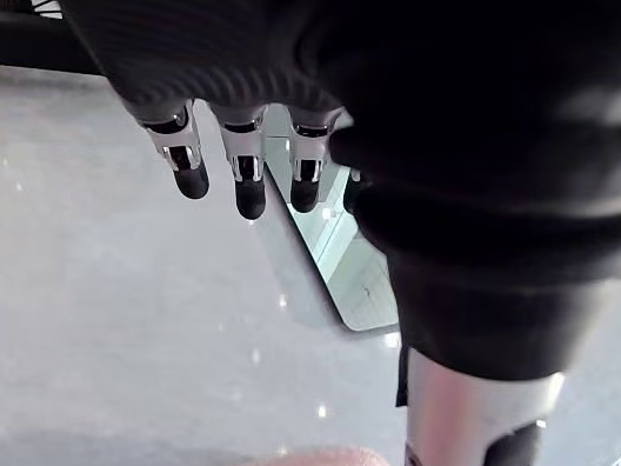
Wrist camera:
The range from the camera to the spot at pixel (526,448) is 6 centimeters.
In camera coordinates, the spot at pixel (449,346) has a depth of 6 centimeters.
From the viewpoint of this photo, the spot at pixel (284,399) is 24 centimeters away.
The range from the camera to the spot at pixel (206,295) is 27 centimeters.
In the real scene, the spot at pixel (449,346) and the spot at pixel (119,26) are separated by 8 centimeters, point to point.
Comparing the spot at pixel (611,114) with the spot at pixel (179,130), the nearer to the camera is the spot at pixel (611,114).
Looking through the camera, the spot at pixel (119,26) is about 6 centimeters away.
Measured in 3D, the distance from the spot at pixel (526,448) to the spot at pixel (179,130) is 14 centimeters.
